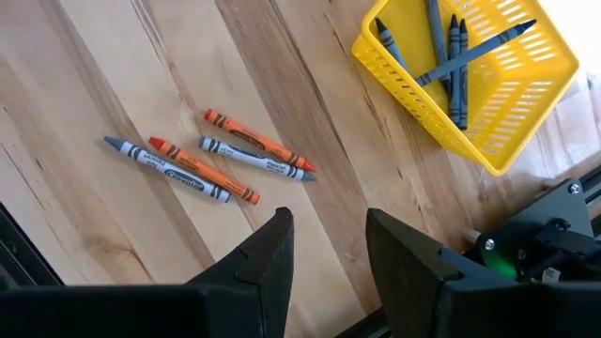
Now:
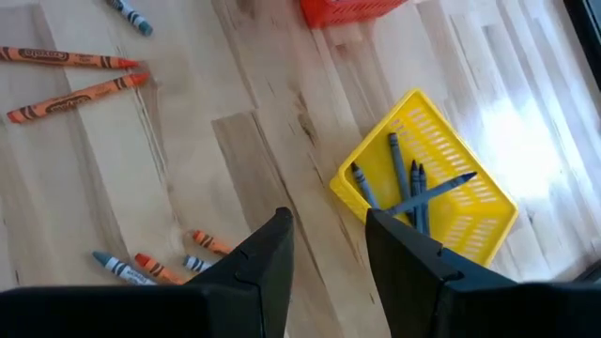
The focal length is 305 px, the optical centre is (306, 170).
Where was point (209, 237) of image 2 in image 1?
[222, 116]
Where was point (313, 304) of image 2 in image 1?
[337, 181]
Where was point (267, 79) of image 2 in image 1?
out of view
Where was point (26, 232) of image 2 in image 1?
[32, 120]
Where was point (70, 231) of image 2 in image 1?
[76, 117]
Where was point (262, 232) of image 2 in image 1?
on the gripper
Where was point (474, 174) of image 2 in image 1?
[532, 22]
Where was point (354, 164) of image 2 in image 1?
[380, 23]
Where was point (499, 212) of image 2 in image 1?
[554, 72]
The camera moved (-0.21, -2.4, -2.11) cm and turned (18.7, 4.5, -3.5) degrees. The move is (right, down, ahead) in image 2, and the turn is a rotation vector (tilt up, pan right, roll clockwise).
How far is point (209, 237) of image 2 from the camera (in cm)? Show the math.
Same point in image 1: (222, 116)
Lens distortion: small
Without the rotation = (222, 116) rotated by (-18.7, -4.5, 3.5) degrees = (197, 210)
Disparity in y = 210 - 237 = -27 px
Pixels from centre = 210 - 170 = 40 px
Depth = (focal length · move down - pixels from centre · move ahead) / disparity = (305 · (-2.4) - 40 · (-2.11)) / (-27) = (-732 - (-84.4)) / (-27) = -647.6 / (-27) = 24.0 cm
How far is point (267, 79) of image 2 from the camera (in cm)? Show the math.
Same point in image 1: out of view, so can't triangulate
Estimated depth ≈ 27.7 cm
